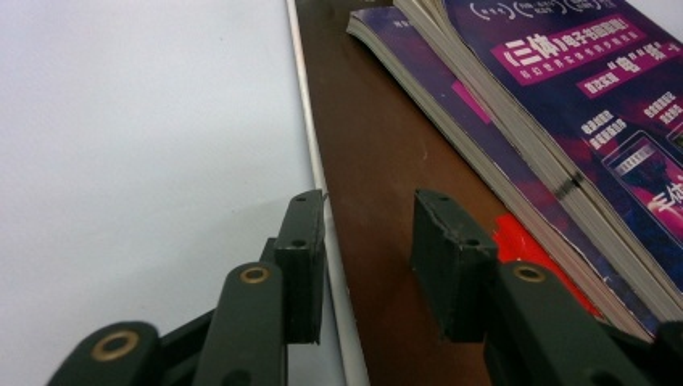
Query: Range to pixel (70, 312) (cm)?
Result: Pixel (70, 312) sits about 9.2 cm away.
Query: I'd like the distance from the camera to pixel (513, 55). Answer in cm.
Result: Somewhere near 16.4 cm.
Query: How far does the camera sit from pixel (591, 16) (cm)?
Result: Approximately 20.7 cm.
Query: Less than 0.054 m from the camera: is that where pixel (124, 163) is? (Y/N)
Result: N.
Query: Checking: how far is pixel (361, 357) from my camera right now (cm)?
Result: Around 9.8 cm.
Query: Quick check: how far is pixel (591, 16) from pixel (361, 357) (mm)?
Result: Just about 236 mm.
